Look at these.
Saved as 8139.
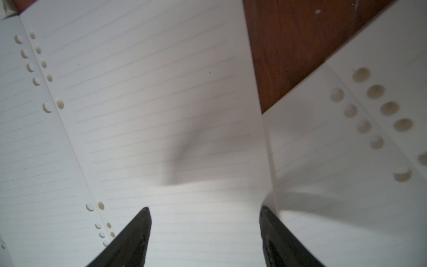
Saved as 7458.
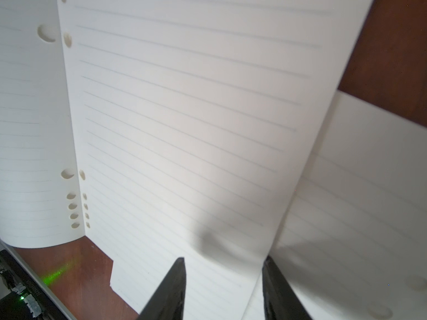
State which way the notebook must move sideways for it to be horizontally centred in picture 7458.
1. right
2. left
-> 1
